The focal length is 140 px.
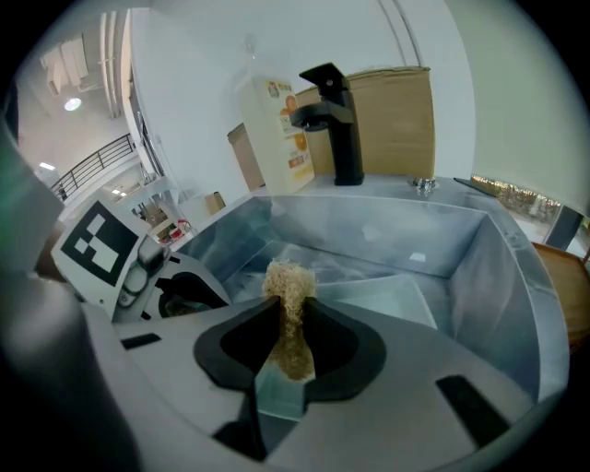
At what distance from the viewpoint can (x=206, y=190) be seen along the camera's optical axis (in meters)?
0.874

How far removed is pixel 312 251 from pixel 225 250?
0.633 feet

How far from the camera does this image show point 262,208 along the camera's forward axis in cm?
33.3

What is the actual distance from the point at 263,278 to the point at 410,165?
14.78 inches

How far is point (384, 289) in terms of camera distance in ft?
0.590

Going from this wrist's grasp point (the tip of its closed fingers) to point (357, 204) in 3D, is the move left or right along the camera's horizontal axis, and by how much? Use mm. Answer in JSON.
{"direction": "right", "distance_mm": 97}

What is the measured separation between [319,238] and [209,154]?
2.376 feet

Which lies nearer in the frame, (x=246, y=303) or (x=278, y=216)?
(x=246, y=303)

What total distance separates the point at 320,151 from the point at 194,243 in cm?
32.8

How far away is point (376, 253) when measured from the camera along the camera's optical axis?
0.222 meters

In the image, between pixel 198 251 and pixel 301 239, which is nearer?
pixel 198 251

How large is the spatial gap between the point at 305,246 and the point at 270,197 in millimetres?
139

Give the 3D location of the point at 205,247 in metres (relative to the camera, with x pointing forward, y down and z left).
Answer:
(0.243, 0.031, 0.175)

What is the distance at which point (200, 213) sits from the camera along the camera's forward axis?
2.938 feet

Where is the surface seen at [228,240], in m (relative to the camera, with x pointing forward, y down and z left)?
(0.283, 0.018, 0.144)

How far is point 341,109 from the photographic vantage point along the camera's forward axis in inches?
5.05

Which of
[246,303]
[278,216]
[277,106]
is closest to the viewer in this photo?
[246,303]

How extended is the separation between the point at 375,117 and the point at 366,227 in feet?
0.697

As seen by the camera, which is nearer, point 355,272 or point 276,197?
point 355,272

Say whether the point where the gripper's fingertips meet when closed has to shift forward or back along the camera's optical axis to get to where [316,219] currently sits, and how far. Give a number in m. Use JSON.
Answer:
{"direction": "forward", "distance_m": 0.149}

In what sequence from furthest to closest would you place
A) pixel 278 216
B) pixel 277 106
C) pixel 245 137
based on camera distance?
pixel 245 137, pixel 278 216, pixel 277 106

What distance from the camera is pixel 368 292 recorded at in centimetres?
18.8

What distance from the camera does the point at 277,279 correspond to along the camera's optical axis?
0.113 m

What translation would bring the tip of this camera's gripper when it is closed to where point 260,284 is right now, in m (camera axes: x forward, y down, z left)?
(0.159, 0.053, 0.063)

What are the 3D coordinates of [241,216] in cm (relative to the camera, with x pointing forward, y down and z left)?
(30.0, -3.5, 12.2)

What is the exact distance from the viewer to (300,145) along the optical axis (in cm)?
23.7

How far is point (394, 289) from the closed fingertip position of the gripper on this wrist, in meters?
0.174
